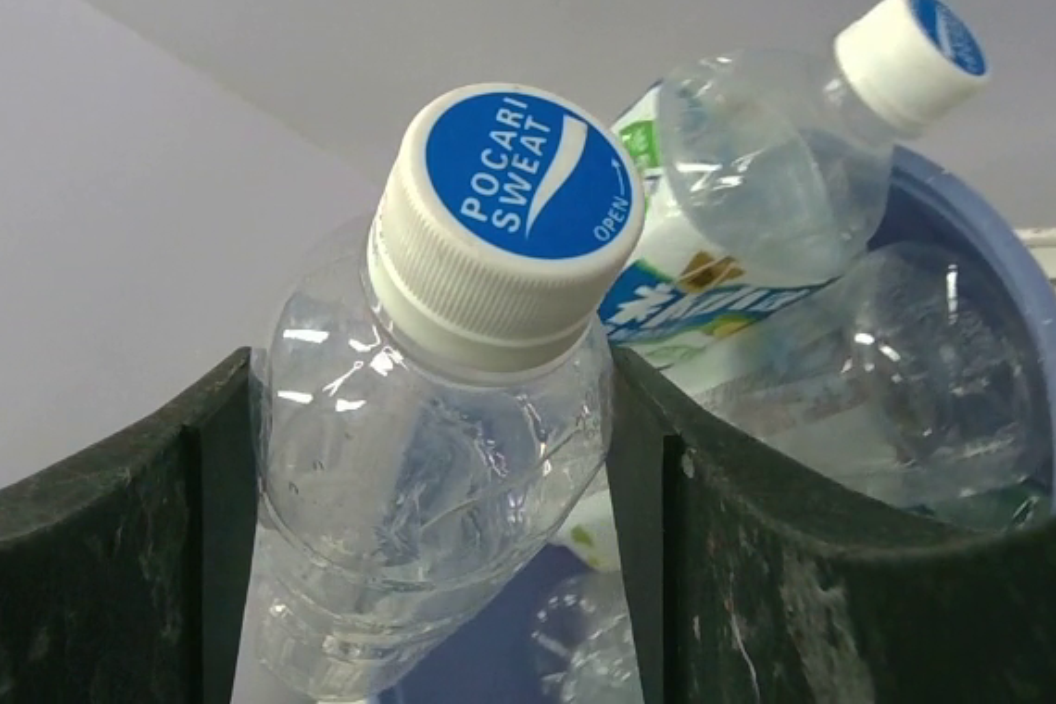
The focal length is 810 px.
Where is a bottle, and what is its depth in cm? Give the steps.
Location: (758, 134)
Endpoints: (718, 58), (841, 272)
Size in the image = sqrt((841 - 718)^2 + (272 - 58)^2) = 247 px
Actual size: about 6.5 cm
Distance = focal length * actual size / size in the image = 810 * 6.5 / 247 = 21.3 cm
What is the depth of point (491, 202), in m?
0.089
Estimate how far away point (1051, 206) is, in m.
0.441
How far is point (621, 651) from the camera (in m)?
0.293
